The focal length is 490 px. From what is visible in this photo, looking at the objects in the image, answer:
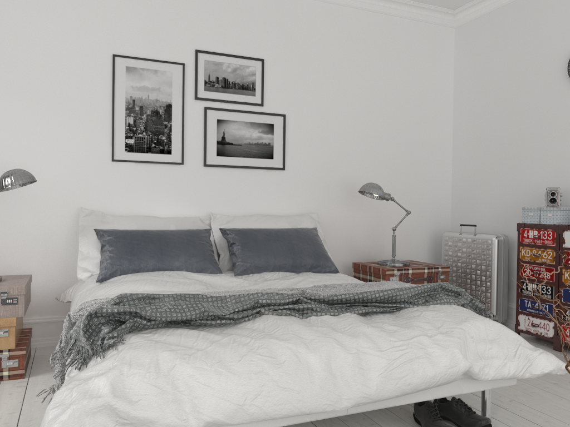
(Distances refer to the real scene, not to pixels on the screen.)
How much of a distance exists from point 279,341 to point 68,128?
2576 mm

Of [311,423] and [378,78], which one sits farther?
[378,78]

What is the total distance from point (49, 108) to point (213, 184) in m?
1.33

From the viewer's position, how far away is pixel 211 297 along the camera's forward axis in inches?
94.0

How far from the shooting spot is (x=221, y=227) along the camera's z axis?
3.87 m

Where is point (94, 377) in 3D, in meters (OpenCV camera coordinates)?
(-0.63, 0.54, 1.64)

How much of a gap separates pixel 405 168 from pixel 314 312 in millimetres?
2842

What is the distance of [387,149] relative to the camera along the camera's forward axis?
15.6 feet

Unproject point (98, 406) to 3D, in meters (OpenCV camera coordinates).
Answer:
(-0.58, 0.60, 1.53)

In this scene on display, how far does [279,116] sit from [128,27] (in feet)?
4.54

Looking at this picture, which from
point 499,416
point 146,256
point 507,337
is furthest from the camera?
point 146,256

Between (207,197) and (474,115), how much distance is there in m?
2.71

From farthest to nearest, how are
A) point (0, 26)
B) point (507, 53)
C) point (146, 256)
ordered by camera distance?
point (507, 53) > point (0, 26) > point (146, 256)

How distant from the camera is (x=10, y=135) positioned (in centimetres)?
348

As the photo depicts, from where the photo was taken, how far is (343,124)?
14.9ft

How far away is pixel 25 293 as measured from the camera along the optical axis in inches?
114

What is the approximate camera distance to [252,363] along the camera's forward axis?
1801 mm

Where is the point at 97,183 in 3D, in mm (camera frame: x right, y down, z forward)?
(-1414, -228, 3715)

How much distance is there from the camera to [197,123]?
13.2 ft

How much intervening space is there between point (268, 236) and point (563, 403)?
2.11 metres

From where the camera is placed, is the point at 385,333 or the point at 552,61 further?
the point at 552,61

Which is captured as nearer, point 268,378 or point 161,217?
point 268,378

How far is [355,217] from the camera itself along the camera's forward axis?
4.62 metres
